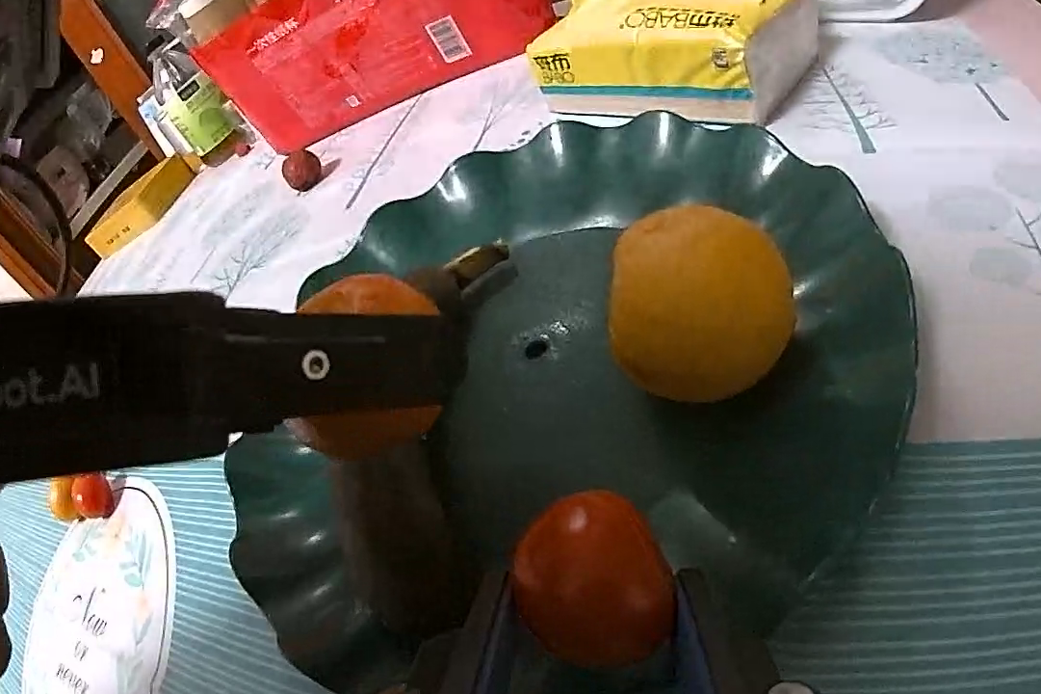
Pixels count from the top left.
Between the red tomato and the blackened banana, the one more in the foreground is the red tomato.
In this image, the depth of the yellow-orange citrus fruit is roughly 14 cm.
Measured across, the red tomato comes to 3 cm.
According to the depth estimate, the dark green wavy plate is 21 cm from the camera.
